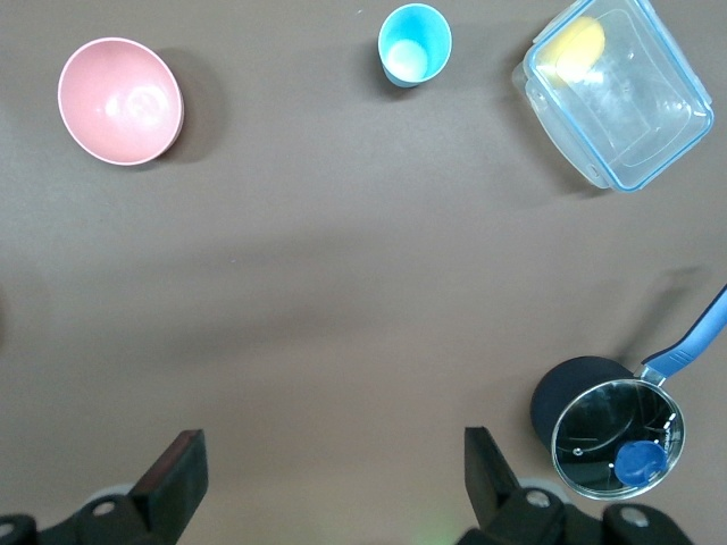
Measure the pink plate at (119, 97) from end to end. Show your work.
Physical size ≈ 13.6 cm
Edge pixels: (78, 143), (161, 60)
Size in pixels = √((161 - 78)² + (143 - 60)²) = 117 px
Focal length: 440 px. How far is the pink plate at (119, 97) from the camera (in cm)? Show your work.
Distance = focal length · physical size / size in pixels = 440 · 13.6 / 117 = 51.1 cm
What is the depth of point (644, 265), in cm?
59.6
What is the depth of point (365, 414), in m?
0.63
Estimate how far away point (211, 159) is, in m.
0.56
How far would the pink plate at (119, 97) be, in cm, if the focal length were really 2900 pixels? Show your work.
Distance = focal length · physical size / size in pixels = 2900 · 13.6 / 117 = 337.1 cm
